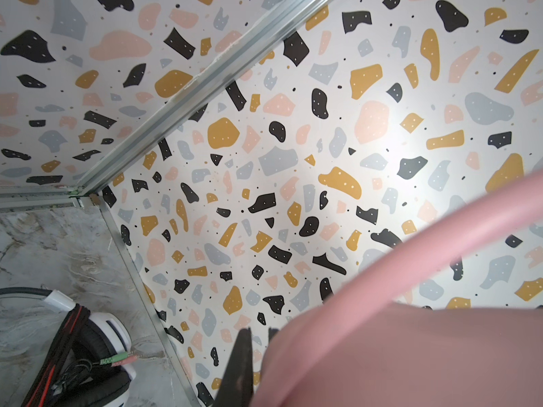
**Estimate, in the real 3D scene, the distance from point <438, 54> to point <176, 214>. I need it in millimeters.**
around 527 millimeters

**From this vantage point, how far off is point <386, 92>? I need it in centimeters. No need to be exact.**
around 38 centimeters

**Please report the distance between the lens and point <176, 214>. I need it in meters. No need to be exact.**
around 0.49 meters

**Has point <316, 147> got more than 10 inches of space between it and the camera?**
yes

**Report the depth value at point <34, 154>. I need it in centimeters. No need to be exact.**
around 38 centimeters

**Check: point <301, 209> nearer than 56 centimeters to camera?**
yes

